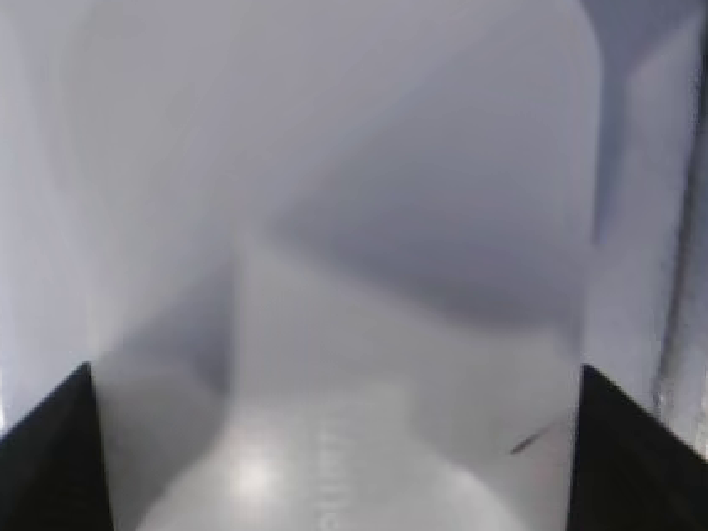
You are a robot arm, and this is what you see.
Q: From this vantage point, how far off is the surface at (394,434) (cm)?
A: 10.2 cm.
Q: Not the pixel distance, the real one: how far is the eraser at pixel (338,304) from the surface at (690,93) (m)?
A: 0.116 m.
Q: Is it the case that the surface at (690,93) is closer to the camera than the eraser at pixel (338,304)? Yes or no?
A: No.
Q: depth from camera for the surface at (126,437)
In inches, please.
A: 4.2 in.
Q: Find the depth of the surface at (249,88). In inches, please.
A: 3.6 in.
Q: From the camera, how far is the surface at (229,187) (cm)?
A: 9.3 cm.
